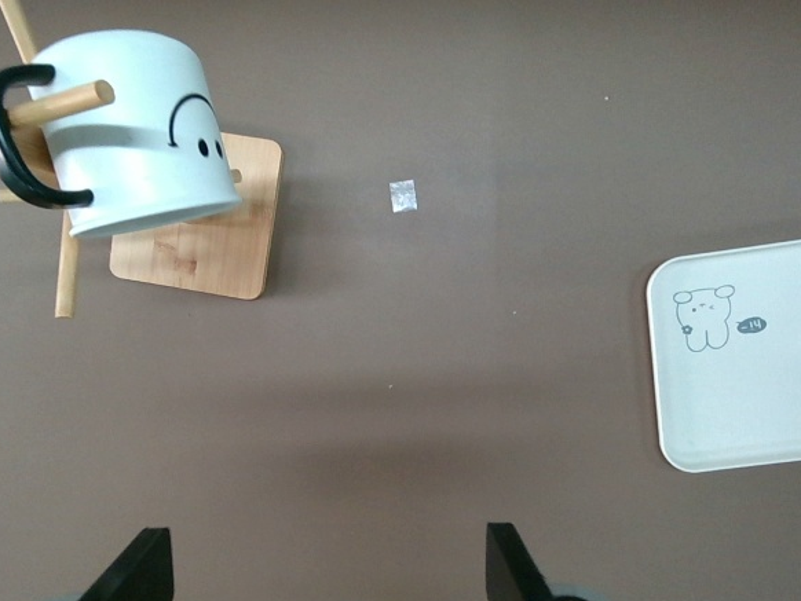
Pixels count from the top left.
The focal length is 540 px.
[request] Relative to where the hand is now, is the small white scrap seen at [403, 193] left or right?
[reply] Pretty sure it's right.
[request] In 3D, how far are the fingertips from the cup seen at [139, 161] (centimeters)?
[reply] 19.0 centimeters, roughly.
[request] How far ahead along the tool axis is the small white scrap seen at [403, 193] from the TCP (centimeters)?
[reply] 38.1 centimeters along the approach axis.
